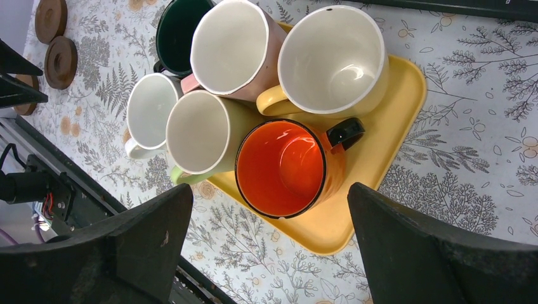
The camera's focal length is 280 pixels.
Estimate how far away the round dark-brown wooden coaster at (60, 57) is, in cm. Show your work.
Real size ~ 10.9 cm
Opposite edges: (60, 36), (60, 88)
Size in the image = 88 - 36 = 52 px
Distance = focal length * real size / size in the image = 280 * 10.9 / 52 = 58.7 cm
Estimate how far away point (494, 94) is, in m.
0.24
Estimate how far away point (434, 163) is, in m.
0.26
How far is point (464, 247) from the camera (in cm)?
6.1
